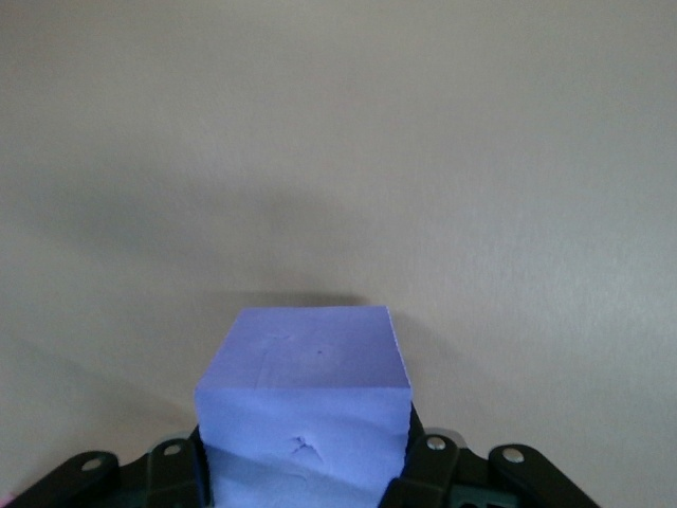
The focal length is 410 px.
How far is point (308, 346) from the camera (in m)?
0.136
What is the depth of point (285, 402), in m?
0.112
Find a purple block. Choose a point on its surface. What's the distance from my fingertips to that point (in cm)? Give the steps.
Where the fingertips would meet: at (314, 404), depth ≈ 16.4 cm
Purple block: at (304, 391), depth ≈ 11.2 cm
Ahead = object depth - fingertip depth = 11.2 - 16.4 = -5.2 cm
Right of the fingertips ≈ 0.1 cm
Down from the fingertips ≈ -2.3 cm
Distance = √(ahead² + right² + down²) = √((-5.2)² + 0.1² + (-2.3)²) = 5.7 cm
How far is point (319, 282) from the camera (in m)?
0.190
